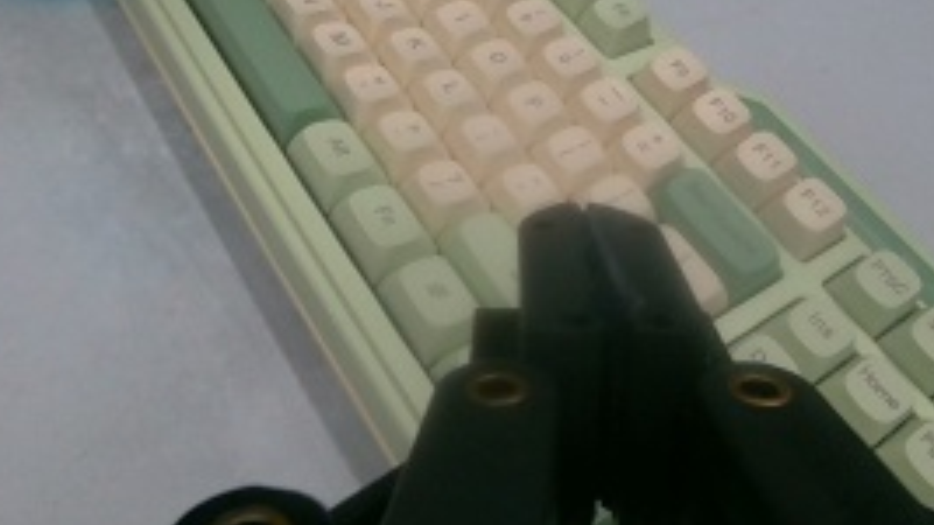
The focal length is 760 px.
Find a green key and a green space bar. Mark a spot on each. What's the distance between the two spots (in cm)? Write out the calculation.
Green key: at (697, 208), depth ≈ 19.7 cm
Green space bar: at (281, 85), depth ≈ 19.8 cm
Gap in the image plane ≈ 11.3 cm
Depth gap = 19.8 − 19.7 = 0.1 cm
Total distance = √(gap in the image plane² + depth gap²) = √(11.3² + 0.1²) = 11.3 cm
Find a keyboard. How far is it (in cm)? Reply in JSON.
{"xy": [432, 82], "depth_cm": 20.9}
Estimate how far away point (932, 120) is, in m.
0.314
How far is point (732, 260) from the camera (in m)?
0.190
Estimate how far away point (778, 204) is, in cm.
20.4
